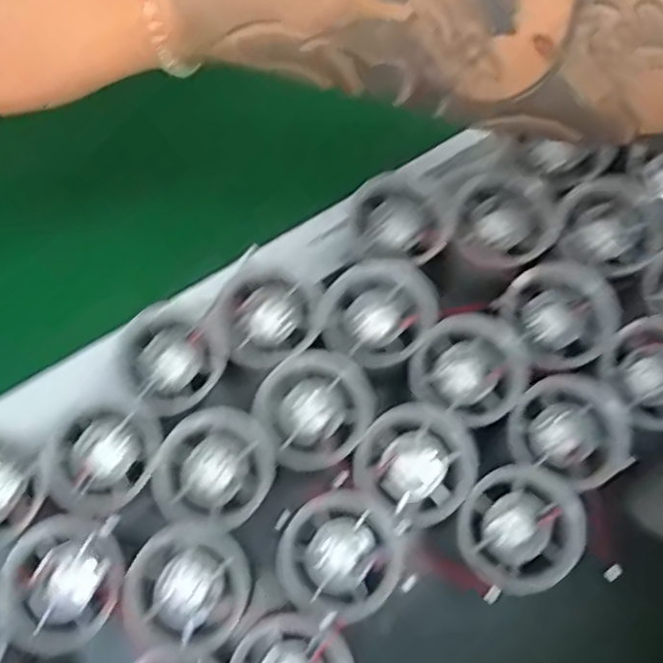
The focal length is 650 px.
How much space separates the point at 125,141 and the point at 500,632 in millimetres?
408

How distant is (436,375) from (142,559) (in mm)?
178

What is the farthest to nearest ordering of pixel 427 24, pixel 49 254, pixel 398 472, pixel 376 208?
pixel 49 254, pixel 376 208, pixel 398 472, pixel 427 24

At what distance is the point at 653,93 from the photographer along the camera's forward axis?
255 mm

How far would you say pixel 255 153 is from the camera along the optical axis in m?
0.455

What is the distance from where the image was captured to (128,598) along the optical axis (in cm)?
29.6

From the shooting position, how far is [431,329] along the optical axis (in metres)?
0.352

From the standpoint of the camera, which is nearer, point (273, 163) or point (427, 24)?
point (427, 24)

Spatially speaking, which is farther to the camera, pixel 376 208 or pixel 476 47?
pixel 376 208

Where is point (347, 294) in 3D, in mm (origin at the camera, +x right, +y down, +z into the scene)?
(8, -19, 358)

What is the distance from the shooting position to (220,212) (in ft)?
1.509

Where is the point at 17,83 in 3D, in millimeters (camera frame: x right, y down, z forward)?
(-136, -107, 281)

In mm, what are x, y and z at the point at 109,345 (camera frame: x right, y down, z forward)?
(-120, 8, 343)

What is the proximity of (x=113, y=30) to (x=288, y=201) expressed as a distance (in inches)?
7.53

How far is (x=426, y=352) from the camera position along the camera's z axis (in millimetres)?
350

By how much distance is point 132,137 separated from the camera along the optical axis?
43.8 cm

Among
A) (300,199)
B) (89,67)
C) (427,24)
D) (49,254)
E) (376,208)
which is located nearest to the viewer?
(427,24)

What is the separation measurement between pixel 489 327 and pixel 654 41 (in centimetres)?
14.9

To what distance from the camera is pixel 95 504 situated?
1.022 feet

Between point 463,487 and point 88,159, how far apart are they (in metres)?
0.314

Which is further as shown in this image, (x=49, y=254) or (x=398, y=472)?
(x=49, y=254)

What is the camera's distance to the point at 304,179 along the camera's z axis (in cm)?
46.0

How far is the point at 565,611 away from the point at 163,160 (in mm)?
398
